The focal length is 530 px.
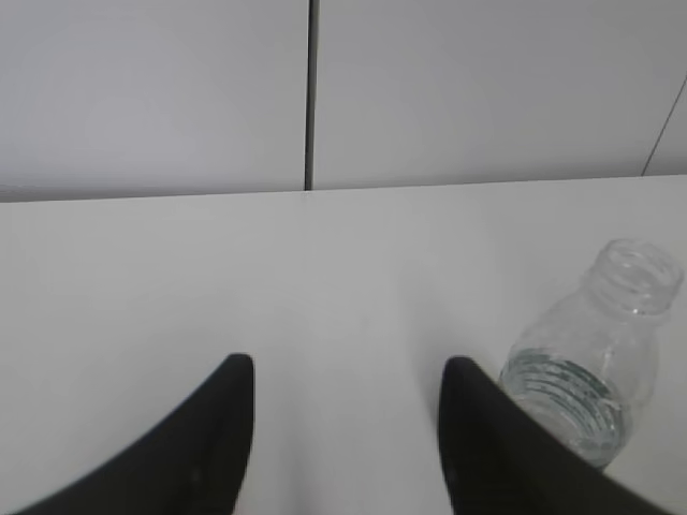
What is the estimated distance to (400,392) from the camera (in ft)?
1.128

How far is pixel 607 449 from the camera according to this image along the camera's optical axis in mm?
222

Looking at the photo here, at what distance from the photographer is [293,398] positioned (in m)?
0.334

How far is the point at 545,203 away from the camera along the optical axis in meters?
0.550

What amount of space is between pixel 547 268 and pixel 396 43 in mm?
240

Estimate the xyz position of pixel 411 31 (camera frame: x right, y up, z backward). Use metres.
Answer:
(0.061, 0.185, -0.472)

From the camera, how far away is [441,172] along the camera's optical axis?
1.894 ft

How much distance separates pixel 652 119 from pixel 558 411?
48.4 cm

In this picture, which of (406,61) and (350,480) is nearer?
(350,480)

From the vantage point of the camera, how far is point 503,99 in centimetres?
53.4

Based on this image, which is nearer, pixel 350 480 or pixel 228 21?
pixel 350 480

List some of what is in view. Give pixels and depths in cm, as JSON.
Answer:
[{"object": "bottle", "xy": [585, 359], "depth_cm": 21.4}]

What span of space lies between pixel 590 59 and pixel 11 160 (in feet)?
1.821

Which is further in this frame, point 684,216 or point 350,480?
point 684,216

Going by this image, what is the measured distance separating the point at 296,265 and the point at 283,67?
0.583ft

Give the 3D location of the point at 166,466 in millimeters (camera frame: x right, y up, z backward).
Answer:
(-25, -32, -75)

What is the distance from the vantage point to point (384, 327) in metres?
0.390

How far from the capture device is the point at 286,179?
1.788 ft
